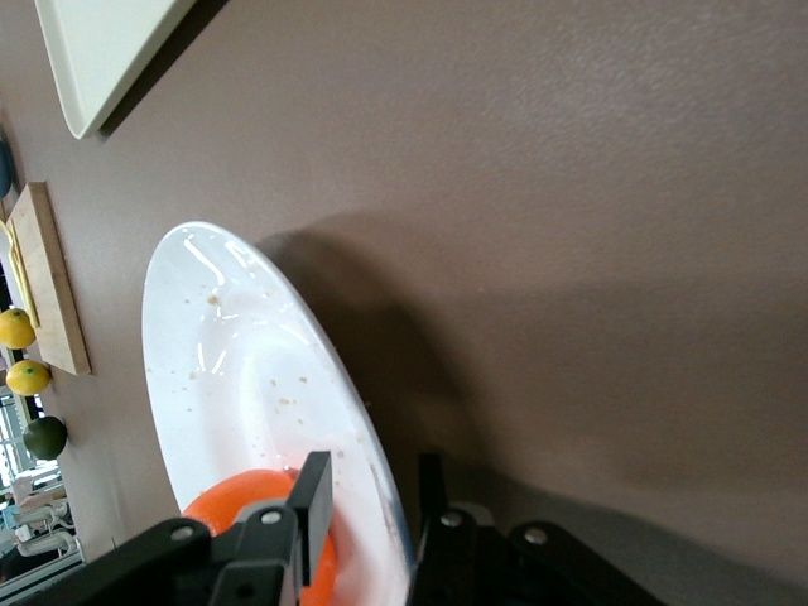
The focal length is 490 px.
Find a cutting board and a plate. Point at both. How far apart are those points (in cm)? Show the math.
Cutting board: at (59, 340), depth: about 64.3 cm
Plate: at (250, 388), depth: about 24.3 cm
Offset in the image plane: about 38.3 cm
Depth offset = 64.3 - 24.3 = 40.0 cm
Straight-line distance = sqrt(offset in the image plane^2 + depth offset^2) = sqrt(38.3^2 + 40.0^2) = 55.4 cm
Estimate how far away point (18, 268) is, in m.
0.75
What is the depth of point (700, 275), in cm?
9.8
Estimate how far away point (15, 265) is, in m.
0.76
